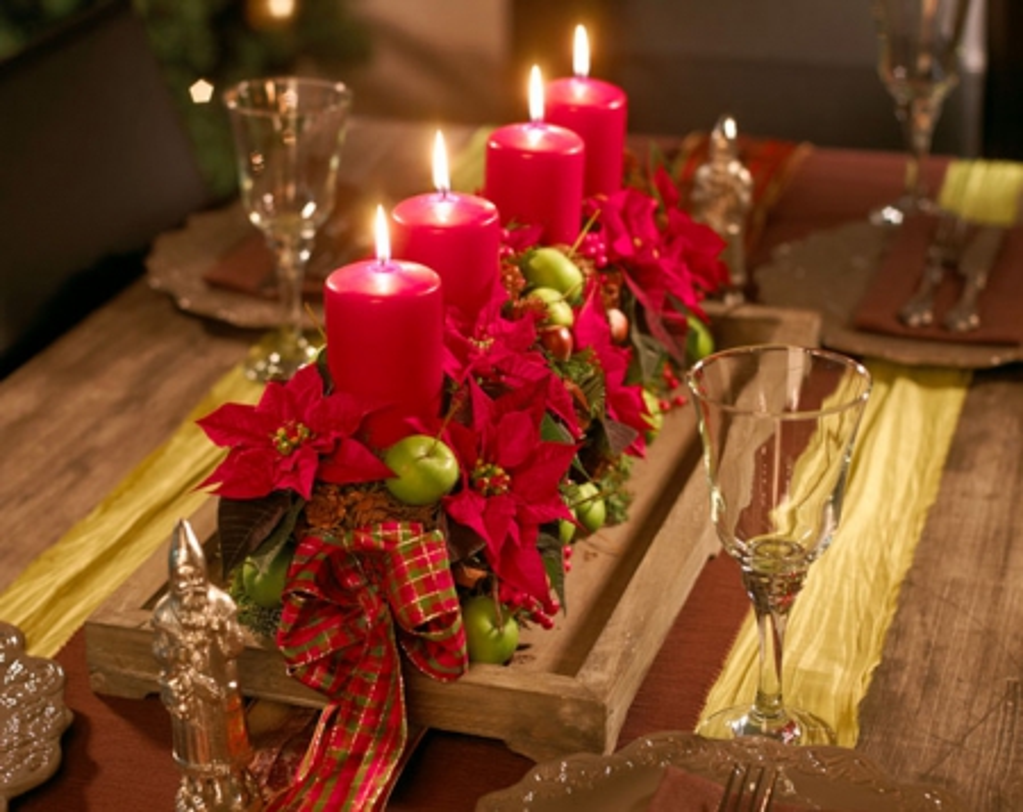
**how wide would u say the plaid ribbon bow at pixel 364,653 is
Give it in feet.**
The plaid ribbon bow at pixel 364,653 is roughly 0.3 feet across.

**how wide would u say the red pillar candle at pixel 387,337 is
Give it in feet.**
The red pillar candle at pixel 387,337 is roughly 0.2 feet across.

**Report the longest visible dimension of the crystal wine glass at pixel 774,496. Give it in feet.**
Tip to tip, the crystal wine glass at pixel 774,496 measures about 0.6 feet.

